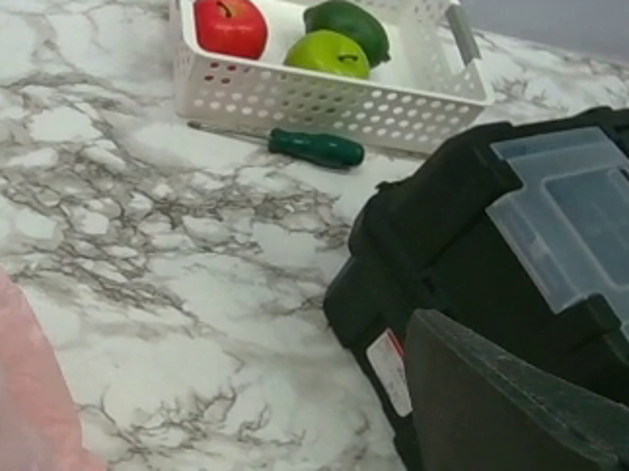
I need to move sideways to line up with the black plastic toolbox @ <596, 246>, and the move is 22.2 centimetres to the right.
